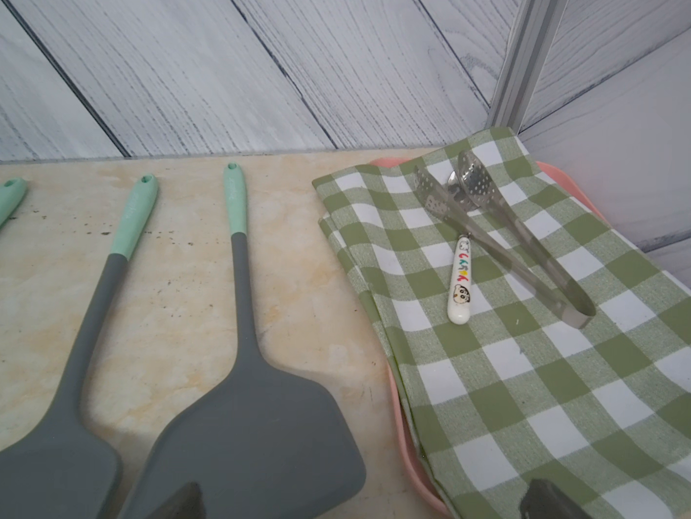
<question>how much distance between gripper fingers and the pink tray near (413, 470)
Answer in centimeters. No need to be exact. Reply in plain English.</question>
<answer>Straight-line range from the fingertips to the pink tray near (413, 470): 7 cm.</answer>
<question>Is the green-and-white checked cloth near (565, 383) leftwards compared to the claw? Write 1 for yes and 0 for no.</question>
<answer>0</answer>
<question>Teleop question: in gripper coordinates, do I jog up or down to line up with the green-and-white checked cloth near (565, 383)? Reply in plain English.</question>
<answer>In the gripper's frame, pointing straight at the green-and-white checked cloth near (565, 383) requires the gripper to move down.</answer>
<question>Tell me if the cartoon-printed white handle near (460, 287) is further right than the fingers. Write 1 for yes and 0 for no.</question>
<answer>1</answer>
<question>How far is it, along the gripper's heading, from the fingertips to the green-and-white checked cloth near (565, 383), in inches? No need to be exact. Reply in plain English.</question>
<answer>The green-and-white checked cloth near (565, 383) lies ahead of the gripper tips, along the gripper axis, by 4 in.</answer>
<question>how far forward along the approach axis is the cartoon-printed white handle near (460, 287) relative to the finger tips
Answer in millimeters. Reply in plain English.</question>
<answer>Only counting the approach direction, the cartoon-printed white handle near (460, 287) is forward of the fingertip plane by 143 mm.</answer>
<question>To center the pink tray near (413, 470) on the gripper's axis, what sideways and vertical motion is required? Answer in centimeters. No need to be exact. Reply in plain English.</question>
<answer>The in-plane displacement from the gripper axis to the pink tray near (413, 470) amounts to 2 cm to the right and 5 cm down.</answer>
